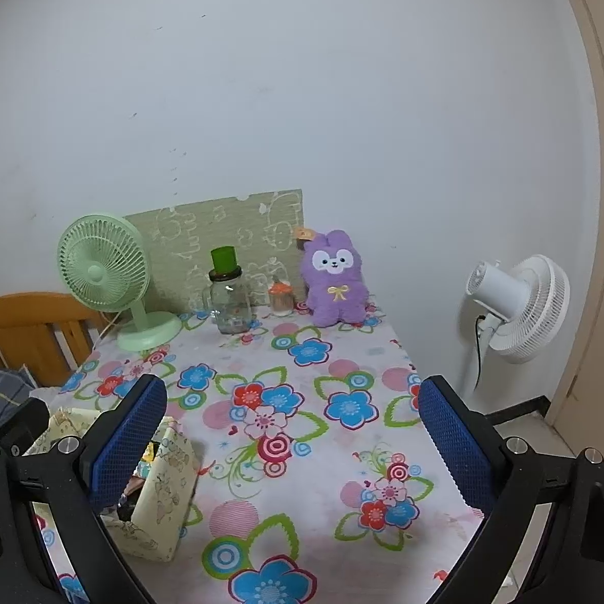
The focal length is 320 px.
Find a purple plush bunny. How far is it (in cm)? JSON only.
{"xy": [332, 265], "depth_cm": 68.8}
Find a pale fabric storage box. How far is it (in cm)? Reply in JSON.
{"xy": [150, 535], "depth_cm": 20.4}
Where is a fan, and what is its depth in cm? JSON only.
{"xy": [102, 254], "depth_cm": 53.1}
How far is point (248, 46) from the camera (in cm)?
57.7
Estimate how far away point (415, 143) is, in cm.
67.5
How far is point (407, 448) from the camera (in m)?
0.356
